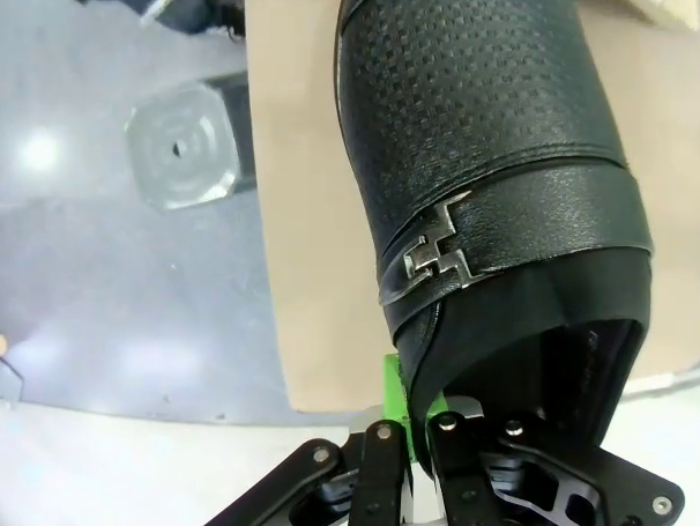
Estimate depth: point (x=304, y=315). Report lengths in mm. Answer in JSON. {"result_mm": 425}
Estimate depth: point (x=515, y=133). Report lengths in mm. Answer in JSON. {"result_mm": 99}
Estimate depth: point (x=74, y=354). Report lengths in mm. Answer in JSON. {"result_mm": 1551}
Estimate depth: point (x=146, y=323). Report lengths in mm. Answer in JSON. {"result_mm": 1472}
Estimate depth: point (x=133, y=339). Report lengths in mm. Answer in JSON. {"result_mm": 1504}
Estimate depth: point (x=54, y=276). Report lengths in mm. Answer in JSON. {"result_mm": 1410}
